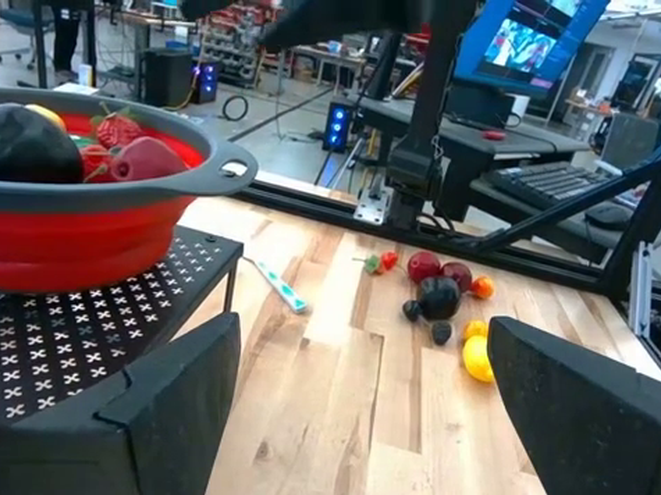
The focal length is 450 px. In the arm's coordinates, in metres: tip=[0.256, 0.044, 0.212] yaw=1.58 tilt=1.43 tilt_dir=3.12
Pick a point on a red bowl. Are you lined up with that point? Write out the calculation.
Red bowl: at (17, 237)
Spot straight below the gripper: below the image
Gap right in the image ≈ -0.139 m
Gap up in the image ≈ 0.089 m
Image right, in the arm's axes = (cos(yaw), sin(yaw)) = (cos(1.58), sin(1.58)) = (-0.009, 1.000)
Image up, in the arm's axes = (-sin(yaw), cos(yaw)) = (-1.000, -0.009)
Move = gap right × image right + gap up × image up = -0.139 × (-0.009, 1.000) + 0.089 × (-1.000, -0.009) = (-0.088, -0.140) m
New position = tip + move = (0.256, 0.044) + (-0.088, -0.140) = (0.168, -0.096) m
Distance to move = √((-0.088)² + (-0.140)²) = 0.165 m
Lined up (within 0.02 m)? 0.165 ≥ 0.02, so no
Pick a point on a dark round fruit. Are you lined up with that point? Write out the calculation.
Dark round fruit: at (409, 307)
Spot straight below the gripper: below the image
Gap right in the image ≈ 0.118 m
Gap up in the image ≈ 0.306 m
Image right, in the arm's axes = (cos(yaw), sin(yaw)) = (cos(1.58), sin(1.58)) = (-0.009, 1.000)
Image up, in the arm's axes = (-sin(yaw), cos(yaw)) = (-1.000, -0.009)
Move = gap right × image right + gap up × image up = 0.118 × (-0.009, 1.000) + 0.306 × (-1.000, -0.009) = (-0.307, 0.115) m
New position = tip + move = (0.256, 0.044) + (-0.307, 0.115) = (-0.051, 0.159) m
Distance to move = √((-0.307)² + 0.115²) = 0.328 m
Lined up (within 0.02 m)? 0.328 ≥ 0.02, so no
